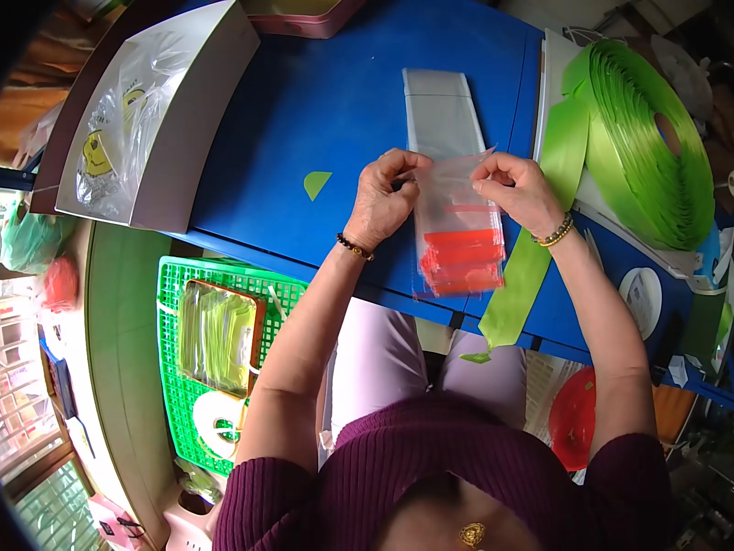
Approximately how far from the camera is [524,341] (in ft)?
1.122

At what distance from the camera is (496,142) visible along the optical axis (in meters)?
0.331

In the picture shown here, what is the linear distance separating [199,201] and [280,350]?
0.254m

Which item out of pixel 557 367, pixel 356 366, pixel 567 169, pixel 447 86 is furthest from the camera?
pixel 557 367

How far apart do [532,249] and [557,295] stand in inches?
3.18

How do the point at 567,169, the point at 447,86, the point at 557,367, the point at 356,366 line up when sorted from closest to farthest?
the point at 567,169, the point at 447,86, the point at 356,366, the point at 557,367

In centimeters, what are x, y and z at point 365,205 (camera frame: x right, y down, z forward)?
(-0.2, -7.1, 28.2)

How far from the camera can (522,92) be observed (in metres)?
0.321

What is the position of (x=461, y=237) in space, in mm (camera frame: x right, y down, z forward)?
(116, -47, 331)

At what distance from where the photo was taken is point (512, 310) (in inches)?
13.47

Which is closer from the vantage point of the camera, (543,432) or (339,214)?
(339,214)

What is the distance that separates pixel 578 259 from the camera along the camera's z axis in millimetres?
226

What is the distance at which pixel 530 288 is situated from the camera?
0.337 m

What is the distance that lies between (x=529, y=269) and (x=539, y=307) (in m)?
0.056

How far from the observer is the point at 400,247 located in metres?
0.348

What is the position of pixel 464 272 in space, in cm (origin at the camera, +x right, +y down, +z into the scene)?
(12.0, -0.5, 33.7)

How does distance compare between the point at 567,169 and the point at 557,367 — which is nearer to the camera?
the point at 567,169

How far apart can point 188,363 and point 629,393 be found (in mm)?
771

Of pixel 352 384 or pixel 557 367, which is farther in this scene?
pixel 557 367

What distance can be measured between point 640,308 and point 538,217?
33.3 centimetres

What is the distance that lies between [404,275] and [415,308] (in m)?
0.044

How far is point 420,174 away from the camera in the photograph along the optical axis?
1.084 ft

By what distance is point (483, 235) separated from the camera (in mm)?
328
